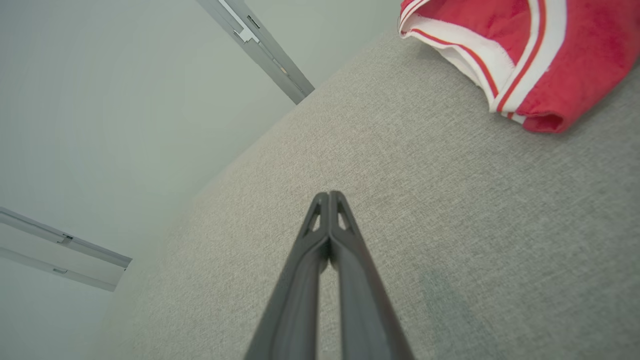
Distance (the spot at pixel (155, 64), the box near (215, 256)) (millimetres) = box not found
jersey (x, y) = (550, 60)
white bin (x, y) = not in frame
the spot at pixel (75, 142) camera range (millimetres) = 703
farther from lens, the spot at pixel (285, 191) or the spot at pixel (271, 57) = spot at pixel (271, 57)
